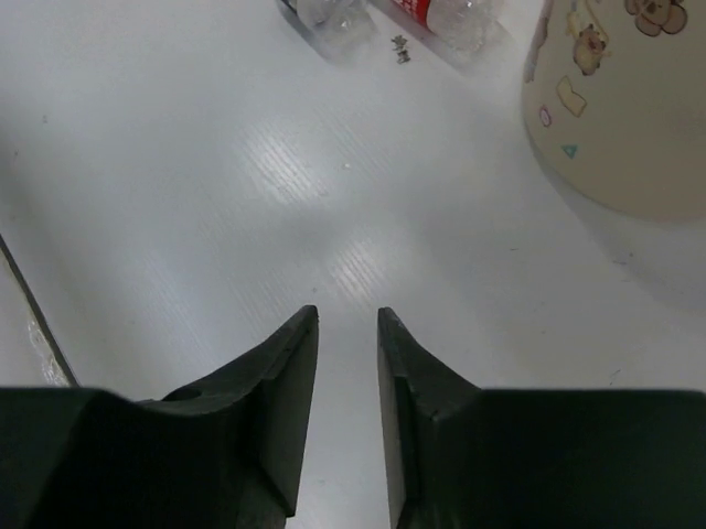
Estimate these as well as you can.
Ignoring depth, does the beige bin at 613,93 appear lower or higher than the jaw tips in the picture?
higher

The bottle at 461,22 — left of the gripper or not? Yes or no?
no

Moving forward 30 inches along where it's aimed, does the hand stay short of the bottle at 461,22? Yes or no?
no

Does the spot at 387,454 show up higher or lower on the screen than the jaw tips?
lower

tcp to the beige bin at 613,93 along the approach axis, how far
142 millimetres

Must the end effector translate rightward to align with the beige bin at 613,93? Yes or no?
yes

